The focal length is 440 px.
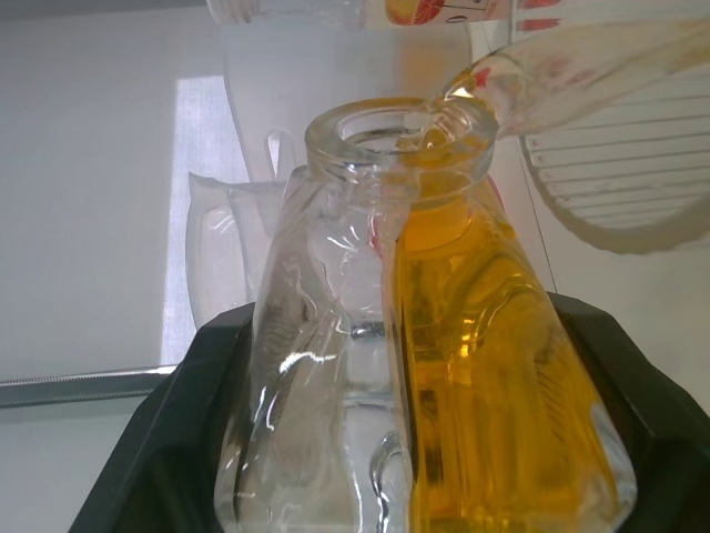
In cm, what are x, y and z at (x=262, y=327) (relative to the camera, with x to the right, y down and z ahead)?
(-1.6, 1.1, 7.5)

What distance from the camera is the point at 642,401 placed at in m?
0.062

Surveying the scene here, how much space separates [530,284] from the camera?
7.8 centimetres

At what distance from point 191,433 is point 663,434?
0.064 metres

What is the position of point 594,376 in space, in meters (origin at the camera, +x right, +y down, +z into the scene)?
(0.037, 0.018, 0.067)

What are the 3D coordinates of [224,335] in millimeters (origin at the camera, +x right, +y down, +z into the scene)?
(-22, 12, 71)

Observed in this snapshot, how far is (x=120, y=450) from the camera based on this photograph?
0.058 meters

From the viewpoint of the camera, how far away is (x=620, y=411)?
6.3 centimetres

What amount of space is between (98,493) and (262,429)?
0.072 ft

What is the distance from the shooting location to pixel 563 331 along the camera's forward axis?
0.232ft

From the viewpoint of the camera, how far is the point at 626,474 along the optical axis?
0.061 m

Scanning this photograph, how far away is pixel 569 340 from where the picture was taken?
2.79 inches

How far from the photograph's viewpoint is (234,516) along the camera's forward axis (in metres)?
0.061

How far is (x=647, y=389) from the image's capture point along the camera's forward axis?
0.064 metres
